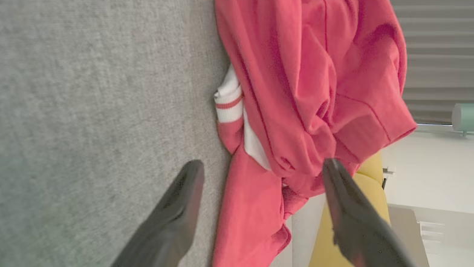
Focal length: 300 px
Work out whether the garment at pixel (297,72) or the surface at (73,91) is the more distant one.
The garment at pixel (297,72).
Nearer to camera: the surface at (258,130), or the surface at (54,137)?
The surface at (54,137).
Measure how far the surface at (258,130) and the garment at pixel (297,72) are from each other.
About 1.5in.
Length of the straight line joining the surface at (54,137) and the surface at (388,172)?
About 99.6in.
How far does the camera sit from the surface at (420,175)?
About 86.0in.
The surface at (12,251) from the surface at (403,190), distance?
About 91.3in.
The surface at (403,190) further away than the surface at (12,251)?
Yes.
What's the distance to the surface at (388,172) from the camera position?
About 89.1in.
